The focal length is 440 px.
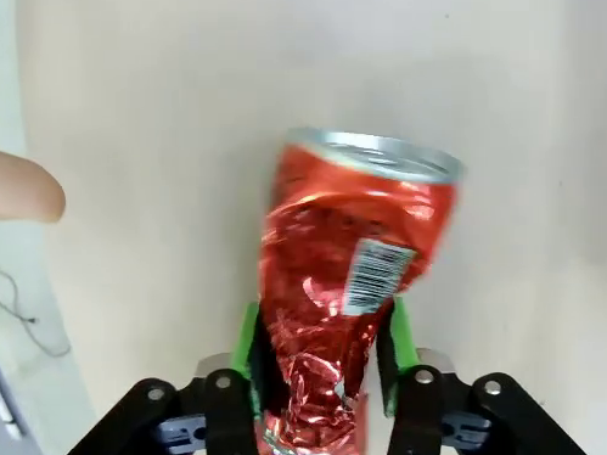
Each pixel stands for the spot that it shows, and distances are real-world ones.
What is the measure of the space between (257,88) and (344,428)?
0.381 feet

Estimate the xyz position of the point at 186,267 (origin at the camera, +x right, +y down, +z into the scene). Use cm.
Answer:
(-4.4, 1.5, 16.2)

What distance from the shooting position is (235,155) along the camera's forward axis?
147mm

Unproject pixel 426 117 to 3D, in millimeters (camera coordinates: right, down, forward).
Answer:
(41, -36, 140)

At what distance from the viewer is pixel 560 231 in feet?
0.50

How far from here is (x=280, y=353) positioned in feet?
0.42

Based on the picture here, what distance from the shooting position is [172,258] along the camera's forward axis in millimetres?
162

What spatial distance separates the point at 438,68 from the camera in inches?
5.28

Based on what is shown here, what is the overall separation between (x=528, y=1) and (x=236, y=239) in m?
0.13

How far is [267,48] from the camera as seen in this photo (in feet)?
0.44

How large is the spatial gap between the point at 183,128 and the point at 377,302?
0.281 feet

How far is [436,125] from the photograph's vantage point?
5.54 inches

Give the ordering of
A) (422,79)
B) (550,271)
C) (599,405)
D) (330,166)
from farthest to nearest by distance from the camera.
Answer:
(599,405) > (550,271) > (422,79) > (330,166)

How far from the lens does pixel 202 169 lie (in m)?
0.15

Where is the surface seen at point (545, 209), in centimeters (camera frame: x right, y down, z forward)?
(9.1, -0.6, 14.9)

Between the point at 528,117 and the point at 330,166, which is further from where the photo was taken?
the point at 528,117

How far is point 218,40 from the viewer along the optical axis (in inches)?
5.28

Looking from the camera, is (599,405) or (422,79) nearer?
(422,79)

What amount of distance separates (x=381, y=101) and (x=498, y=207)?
5.7 centimetres

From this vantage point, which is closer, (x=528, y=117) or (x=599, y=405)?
(x=528, y=117)

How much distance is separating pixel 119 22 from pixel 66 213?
0.08 meters

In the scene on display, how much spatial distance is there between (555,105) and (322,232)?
97 mm

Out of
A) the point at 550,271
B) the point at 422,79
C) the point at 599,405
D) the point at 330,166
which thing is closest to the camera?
the point at 330,166
